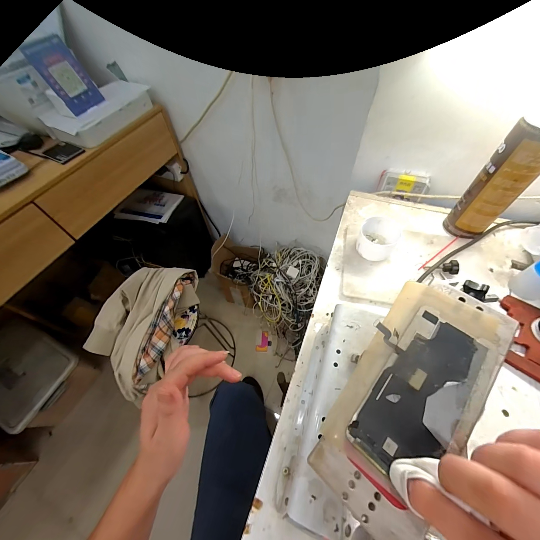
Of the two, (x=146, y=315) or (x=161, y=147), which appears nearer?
(x=146, y=315)

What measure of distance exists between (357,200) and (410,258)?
0.574 ft

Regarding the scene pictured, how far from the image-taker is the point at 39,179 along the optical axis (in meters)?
0.623

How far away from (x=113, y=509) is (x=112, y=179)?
763 millimetres

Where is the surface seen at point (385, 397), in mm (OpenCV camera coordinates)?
(89, 98, 184)

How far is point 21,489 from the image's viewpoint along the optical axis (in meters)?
0.852

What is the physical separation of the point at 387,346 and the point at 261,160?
0.705m

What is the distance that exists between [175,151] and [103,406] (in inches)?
44.17

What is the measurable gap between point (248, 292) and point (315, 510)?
88.3cm

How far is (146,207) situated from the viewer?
1.009 meters

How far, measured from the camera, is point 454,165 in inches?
17.81

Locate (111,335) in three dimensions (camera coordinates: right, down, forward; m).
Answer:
(-0.444, 0.185, 0.671)

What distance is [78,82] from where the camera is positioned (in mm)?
612

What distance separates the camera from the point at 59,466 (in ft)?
3.073

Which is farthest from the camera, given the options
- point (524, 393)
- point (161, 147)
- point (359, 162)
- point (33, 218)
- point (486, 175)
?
point (161, 147)

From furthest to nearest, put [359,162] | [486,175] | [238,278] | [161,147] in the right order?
[238,278] > [161,147] > [359,162] > [486,175]

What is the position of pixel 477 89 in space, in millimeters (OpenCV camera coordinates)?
(403, -350, 464)

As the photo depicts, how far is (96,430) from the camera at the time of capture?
102.7 cm

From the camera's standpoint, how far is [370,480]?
0.162m

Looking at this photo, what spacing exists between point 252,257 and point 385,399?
1.015 m

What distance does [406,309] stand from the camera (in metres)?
0.225

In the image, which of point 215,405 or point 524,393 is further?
point 215,405

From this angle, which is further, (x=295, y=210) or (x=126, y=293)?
(x=295, y=210)
